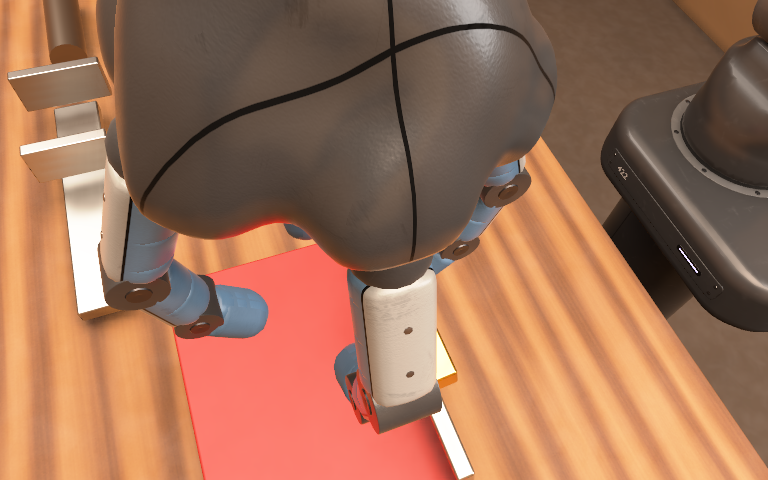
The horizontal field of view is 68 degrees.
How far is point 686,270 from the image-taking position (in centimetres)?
62.7

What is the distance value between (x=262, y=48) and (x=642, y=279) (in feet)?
2.730

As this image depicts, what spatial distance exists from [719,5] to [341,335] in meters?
2.251

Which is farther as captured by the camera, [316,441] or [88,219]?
[88,219]

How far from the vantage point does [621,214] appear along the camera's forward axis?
814 millimetres

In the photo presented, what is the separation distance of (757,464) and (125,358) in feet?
1.815

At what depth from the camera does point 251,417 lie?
374 mm

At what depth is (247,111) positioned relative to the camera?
0.090 meters

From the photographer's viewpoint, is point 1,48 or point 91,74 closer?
point 91,74

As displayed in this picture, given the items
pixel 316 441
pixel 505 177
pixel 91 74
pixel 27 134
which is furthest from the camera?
pixel 27 134

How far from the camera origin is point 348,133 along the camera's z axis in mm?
95

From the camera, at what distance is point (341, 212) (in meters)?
0.098

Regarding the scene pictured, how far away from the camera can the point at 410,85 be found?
91mm

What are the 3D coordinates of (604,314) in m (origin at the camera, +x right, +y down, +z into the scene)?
(0.214, 0.072, 0.559)

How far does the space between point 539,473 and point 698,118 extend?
42.1 cm

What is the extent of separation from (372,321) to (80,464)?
0.440 meters

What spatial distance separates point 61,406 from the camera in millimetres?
479

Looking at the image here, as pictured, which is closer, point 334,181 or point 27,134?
point 334,181

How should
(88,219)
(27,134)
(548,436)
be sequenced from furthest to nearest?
(27,134), (88,219), (548,436)

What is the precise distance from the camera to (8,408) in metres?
0.475

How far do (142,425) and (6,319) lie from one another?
0.167m

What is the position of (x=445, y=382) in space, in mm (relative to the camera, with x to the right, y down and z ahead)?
(39, 90, 361)

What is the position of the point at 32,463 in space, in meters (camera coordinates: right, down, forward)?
(-0.278, 0.177, 0.454)
